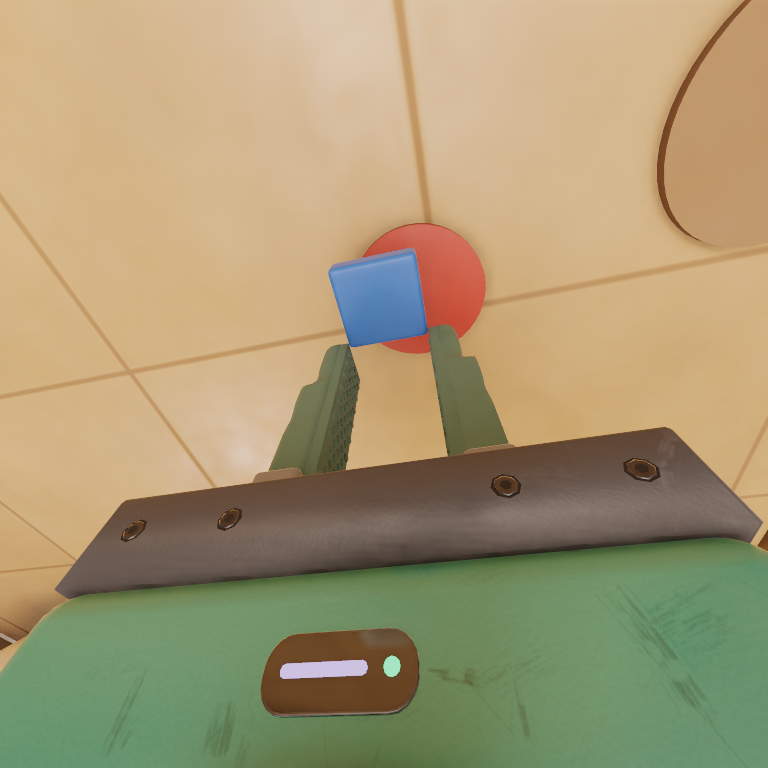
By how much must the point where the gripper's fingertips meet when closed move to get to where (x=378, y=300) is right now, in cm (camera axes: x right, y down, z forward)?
(-0.6, -2.0, -1.7)

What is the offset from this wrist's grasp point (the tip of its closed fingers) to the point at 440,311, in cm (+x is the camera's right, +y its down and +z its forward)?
(2.7, -2.7, 3.6)

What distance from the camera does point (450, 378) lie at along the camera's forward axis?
0.356 feet

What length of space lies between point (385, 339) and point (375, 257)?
0.107ft

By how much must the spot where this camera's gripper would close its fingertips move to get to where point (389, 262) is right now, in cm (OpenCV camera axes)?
(-0.2, -3.2, -2.5)

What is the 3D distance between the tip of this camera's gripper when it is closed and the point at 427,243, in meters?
0.06

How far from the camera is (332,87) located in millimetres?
141

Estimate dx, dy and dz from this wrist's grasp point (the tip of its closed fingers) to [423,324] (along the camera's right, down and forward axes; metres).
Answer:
(0.012, -0.011, -0.012)

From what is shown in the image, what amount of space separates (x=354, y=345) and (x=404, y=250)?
0.04m

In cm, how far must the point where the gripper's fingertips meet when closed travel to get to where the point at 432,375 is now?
7.0

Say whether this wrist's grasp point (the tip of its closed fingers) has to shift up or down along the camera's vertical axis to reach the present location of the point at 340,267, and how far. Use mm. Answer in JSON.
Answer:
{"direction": "up", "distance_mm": 31}

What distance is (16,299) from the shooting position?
0.20 meters

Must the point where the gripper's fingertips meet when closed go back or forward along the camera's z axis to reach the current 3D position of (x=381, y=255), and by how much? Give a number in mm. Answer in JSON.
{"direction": "back", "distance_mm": 21}

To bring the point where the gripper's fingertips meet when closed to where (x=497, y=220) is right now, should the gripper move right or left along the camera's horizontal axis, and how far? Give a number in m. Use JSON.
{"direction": "right", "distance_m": 0.051}

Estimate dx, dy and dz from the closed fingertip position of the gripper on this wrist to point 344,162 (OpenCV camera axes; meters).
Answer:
(-0.021, -0.086, 0.003)

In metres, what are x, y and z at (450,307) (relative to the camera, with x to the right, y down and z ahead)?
(0.036, -0.041, 0.187)

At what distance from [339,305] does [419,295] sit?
0.03 metres

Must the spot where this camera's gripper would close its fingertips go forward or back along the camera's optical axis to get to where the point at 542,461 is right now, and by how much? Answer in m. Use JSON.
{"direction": "back", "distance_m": 0.092}

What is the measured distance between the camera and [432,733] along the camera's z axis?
0.114 feet

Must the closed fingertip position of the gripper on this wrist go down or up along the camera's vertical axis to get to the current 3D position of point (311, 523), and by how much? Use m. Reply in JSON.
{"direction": "down", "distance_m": 0.037}
